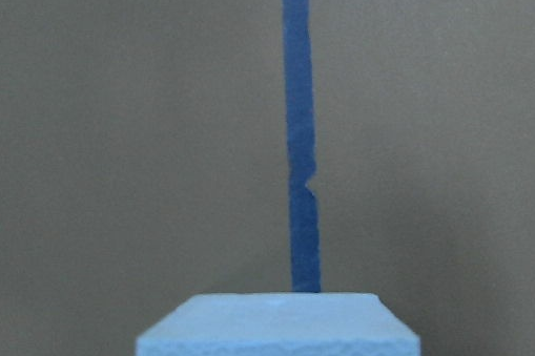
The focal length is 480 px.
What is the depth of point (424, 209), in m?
0.169
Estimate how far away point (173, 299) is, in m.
0.167
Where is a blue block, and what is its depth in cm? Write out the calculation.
Location: (226, 346)
Edge pixels: (137, 346), (419, 346)
Size in the image = 419 - 137 = 282 px
Actual size ≈ 5.3 cm
Distance from the camera = focal length * actual size / size in the image = 480 * 5.3 / 282 = 9.0 cm
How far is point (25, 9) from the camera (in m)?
0.185
